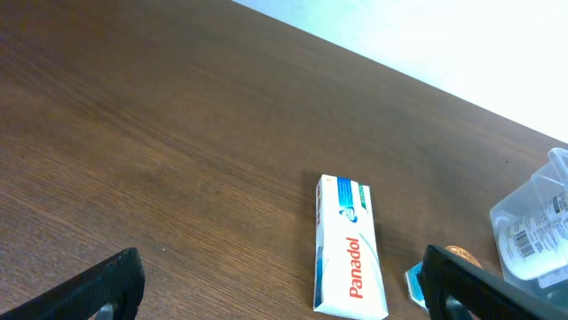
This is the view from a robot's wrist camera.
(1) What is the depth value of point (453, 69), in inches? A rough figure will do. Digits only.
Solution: 21
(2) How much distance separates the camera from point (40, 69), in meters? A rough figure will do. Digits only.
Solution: 0.31
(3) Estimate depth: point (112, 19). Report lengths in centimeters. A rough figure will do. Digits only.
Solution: 41
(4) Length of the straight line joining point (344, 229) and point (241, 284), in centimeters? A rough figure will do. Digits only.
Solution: 9
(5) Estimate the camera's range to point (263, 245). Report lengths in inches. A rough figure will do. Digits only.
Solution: 10
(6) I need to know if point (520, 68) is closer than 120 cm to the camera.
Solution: yes
